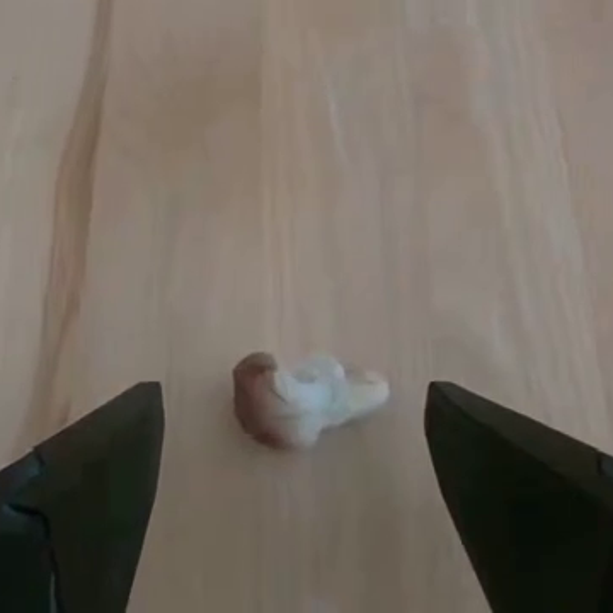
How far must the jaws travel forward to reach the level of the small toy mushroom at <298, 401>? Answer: Around 9 millimeters.
